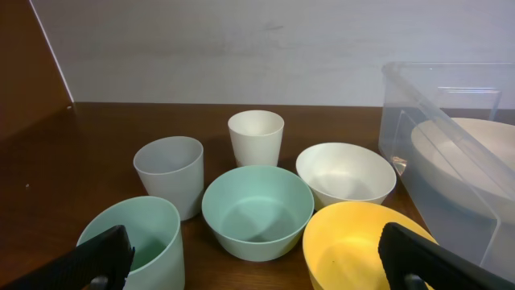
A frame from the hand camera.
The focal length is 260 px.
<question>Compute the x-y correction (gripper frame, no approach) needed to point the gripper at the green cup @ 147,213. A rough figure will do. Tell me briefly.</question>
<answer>Shift 10 centimeters left and 9 centimeters down.</answer>
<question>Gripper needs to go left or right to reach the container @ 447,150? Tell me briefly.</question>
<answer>Confirmed: right.</answer>
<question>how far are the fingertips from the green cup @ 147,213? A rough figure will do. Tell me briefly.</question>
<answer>Something like 18 centimeters.</answer>
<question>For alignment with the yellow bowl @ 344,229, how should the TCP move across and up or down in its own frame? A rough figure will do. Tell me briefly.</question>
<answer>It's 9 centimeters right and 13 centimeters down.</answer>
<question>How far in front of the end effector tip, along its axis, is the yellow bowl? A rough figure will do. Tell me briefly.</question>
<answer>Looks like 14 centimeters.</answer>
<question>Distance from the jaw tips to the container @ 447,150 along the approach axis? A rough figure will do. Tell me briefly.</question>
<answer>Looks like 14 centimeters.</answer>
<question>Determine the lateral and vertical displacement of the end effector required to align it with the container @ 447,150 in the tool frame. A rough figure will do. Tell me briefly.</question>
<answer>Go 18 centimeters right and 4 centimeters down.</answer>
